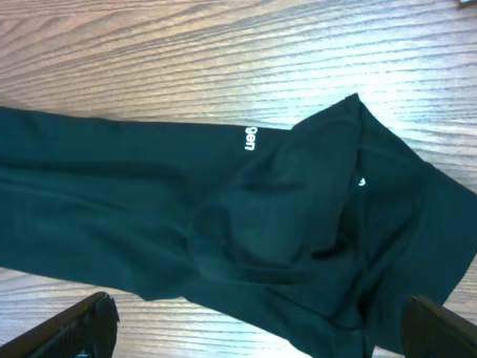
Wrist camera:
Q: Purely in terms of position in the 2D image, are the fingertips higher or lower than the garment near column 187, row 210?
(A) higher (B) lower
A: B
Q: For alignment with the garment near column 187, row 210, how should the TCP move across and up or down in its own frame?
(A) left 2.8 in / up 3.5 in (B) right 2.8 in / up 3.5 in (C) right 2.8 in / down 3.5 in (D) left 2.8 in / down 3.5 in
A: D
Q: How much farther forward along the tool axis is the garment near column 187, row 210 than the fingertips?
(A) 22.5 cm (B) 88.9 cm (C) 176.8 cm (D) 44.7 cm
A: A
